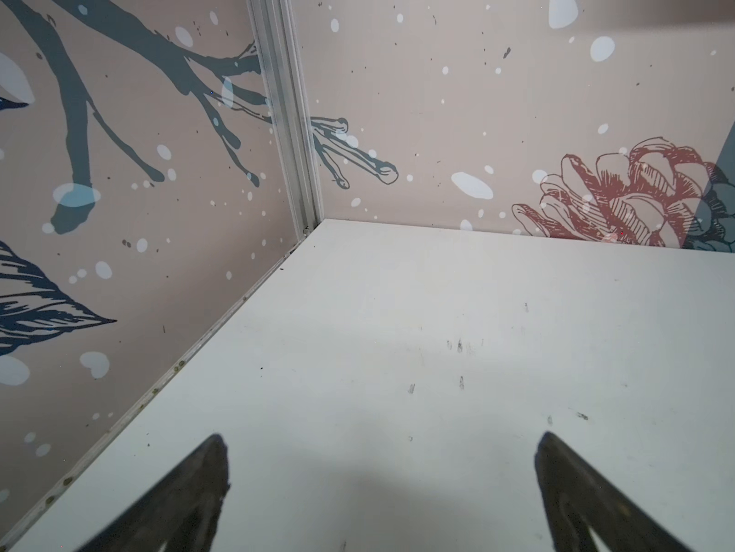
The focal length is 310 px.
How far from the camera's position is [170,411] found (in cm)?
25.2

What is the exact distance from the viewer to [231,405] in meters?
0.251

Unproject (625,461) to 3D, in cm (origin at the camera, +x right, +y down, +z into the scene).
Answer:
(16.3, 10.9, 19.2)

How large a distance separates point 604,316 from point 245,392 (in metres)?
0.333

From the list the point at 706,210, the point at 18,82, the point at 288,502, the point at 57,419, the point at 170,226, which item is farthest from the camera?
the point at 706,210

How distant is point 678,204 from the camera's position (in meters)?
0.384

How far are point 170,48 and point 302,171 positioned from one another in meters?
0.222

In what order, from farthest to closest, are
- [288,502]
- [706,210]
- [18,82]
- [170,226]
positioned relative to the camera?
[706,210], [170,226], [18,82], [288,502]

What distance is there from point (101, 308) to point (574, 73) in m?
0.549

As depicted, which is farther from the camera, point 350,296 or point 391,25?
point 391,25

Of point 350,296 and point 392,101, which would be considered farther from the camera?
point 392,101

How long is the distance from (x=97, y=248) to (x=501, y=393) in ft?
1.162

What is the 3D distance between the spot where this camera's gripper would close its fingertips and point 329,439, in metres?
0.142

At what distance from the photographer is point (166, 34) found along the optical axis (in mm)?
304

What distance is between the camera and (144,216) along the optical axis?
12.11 inches

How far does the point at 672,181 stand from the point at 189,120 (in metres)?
0.581

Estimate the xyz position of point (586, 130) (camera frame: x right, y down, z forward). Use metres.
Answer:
(0.277, -0.172, 0.378)

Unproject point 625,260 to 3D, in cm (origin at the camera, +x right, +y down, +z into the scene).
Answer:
(30.8, -1.8, 35.7)

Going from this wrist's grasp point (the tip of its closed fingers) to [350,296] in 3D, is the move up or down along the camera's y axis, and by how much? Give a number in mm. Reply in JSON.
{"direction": "up", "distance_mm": 28}

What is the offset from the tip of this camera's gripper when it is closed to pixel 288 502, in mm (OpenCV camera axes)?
(-51, 79, 98)

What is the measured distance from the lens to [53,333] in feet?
0.835

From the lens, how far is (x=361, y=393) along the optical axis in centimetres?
24.8

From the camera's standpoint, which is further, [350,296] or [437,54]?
[437,54]

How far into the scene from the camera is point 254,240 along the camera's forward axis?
0.457 metres

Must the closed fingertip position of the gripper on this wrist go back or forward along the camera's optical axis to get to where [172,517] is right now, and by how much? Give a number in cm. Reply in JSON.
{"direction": "back", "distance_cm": 2.1}

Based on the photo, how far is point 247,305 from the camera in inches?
13.78

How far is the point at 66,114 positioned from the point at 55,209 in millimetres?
69
